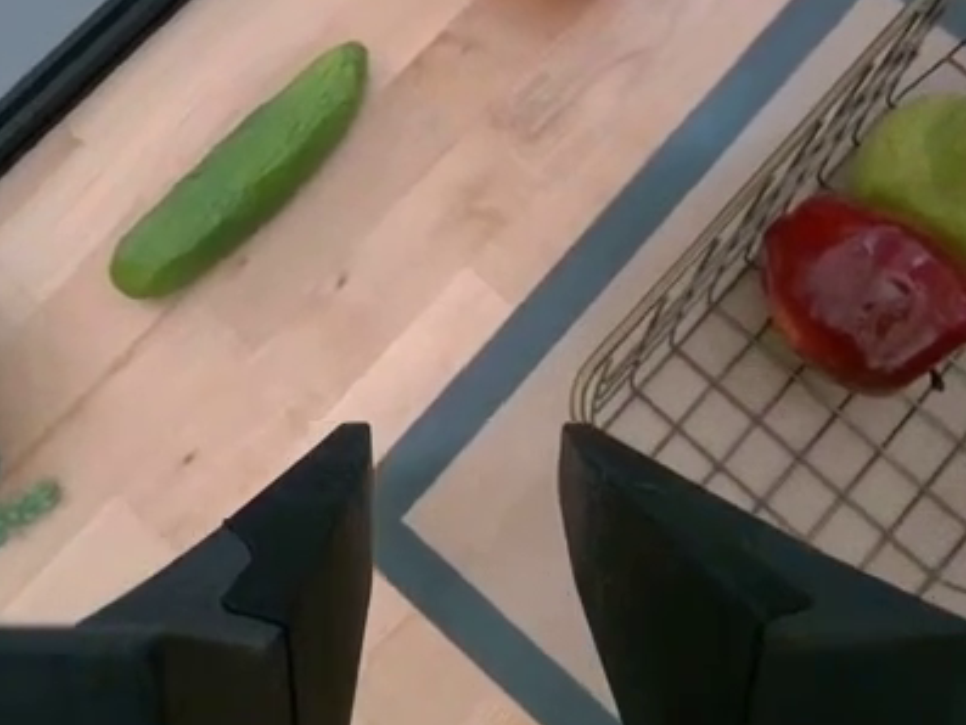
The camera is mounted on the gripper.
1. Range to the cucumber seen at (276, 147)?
14.6 inches
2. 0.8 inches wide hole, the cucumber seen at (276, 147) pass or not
no
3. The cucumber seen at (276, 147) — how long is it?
6.3 inches
